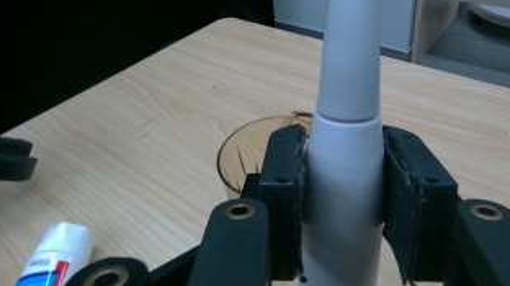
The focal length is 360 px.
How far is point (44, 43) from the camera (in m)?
1.07
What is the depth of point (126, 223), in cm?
32.5
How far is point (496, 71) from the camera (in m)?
1.43
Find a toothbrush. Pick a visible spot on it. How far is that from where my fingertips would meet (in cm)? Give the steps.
Where the fingertips would meet: pixel (337, 159), depth ≈ 11.2 cm
Toothbrush: pixel (348, 141), depth ≈ 8.6 cm
Ahead = object depth - fingertip depth = 8.6 - 11.2 = -2.6 cm
Right of the fingertips ≈ 0.1 cm
Down from the fingertips ≈ -0.6 cm
Straight-line distance = sqrt(ahead^2 + right^2 + down^2) = sqrt((-2.6)^2 + 0.1^2 + (-0.6)^2) = 2.7 cm
